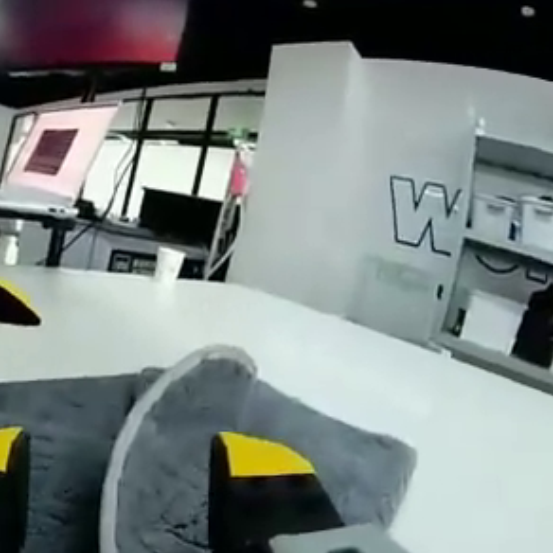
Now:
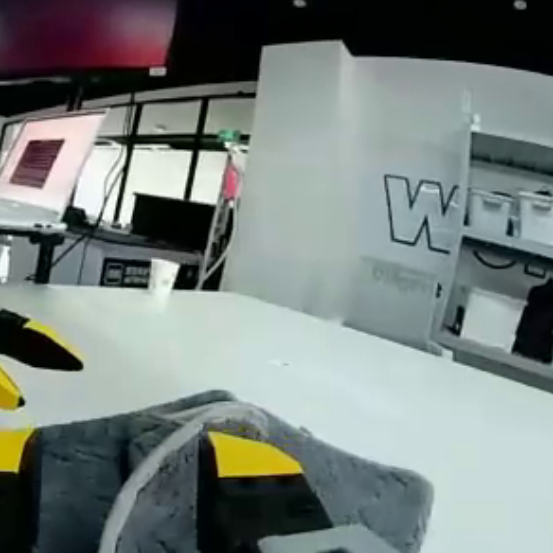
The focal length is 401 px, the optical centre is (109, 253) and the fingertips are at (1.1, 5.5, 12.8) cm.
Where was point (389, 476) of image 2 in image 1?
[372, 440]
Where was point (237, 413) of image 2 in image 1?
[225, 355]
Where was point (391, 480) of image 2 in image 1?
[374, 443]
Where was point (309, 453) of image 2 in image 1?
[297, 416]
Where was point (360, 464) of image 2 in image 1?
[345, 429]
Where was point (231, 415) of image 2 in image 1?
[220, 356]
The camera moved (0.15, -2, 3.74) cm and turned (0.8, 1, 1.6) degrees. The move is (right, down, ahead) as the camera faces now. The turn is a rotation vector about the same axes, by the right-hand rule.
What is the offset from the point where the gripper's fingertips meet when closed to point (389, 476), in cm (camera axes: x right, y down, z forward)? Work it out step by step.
Match in image 1: (372, 440)
Lens distortion: too large to triangulate
Depth by eye ≈ 22.5 cm
Right of the camera ≈ 22.5 cm
Down from the camera ≈ 17.9 cm
From the fingertips = (right, down, depth) − fingertips = (22.5, 17.9, 22.5) − (1.1, 5.5, 12.8) = (21.4, 12.4, 9.7) cm
Would closing now pinch that exact spot? no
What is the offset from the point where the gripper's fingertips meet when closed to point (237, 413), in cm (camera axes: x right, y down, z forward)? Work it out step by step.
Match in image 1: (225, 355)
Lens distortion: too large to triangulate
Depth by eye ≈ 17.4 cm
Right of the camera ≈ 6.1 cm
Down from the camera ≈ 7.7 cm
From the fingertips = (right, down, depth) − fingertips = (6.1, 7.7, 17.4) − (1.1, 5.5, 12.8) = (5.0, 2.2, 4.6) cm
Would closing now pinch that exact spot? no
